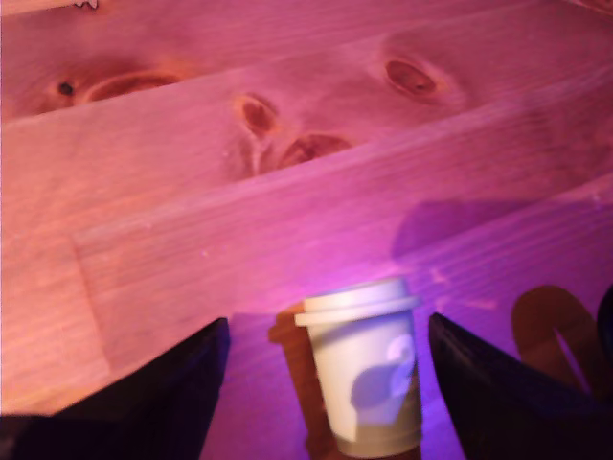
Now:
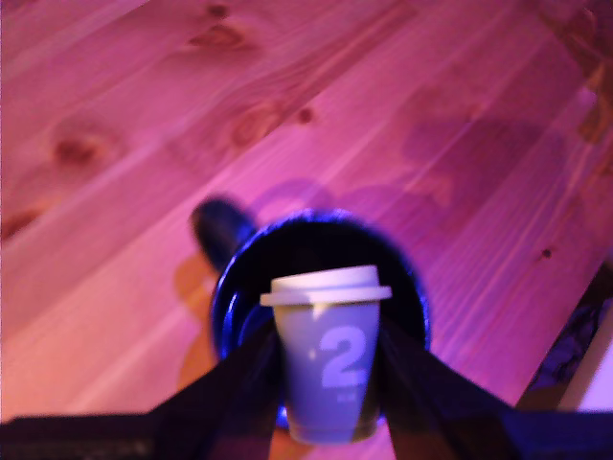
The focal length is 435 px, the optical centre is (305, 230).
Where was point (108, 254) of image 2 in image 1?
[431, 236]
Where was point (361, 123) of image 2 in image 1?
out of view
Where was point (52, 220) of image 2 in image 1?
[367, 159]
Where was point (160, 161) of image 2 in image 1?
[518, 133]
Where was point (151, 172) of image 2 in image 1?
[505, 143]
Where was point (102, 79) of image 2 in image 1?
out of view
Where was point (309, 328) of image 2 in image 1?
moved
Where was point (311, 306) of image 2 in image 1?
moved
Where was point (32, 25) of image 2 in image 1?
out of view
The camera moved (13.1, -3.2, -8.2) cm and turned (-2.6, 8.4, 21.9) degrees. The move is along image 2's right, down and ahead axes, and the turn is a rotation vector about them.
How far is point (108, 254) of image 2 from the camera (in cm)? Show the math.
In image 1: (431, 236)
Lens distortion: small
Corrected for the turn = (431, 236) rotated by (2.6, -8.4, -21.9) degrees = (356, 183)
Parallax in x = 356 - 108 = 248 px
Pixels from centre = 356 - 305 = 51 px
Depth = (focal length * move right - pixels from centre * move ahead) / parallax = (435 * 13.1 - 51 * (-8.2)) / 248 = (5698.5 - (-418.2)) / 248 = 6116.7 / 248 = 24.7 cm
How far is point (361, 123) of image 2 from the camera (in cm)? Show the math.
In image 1: out of view, so can't triangulate
Estimated depth ~ 31.2 cm
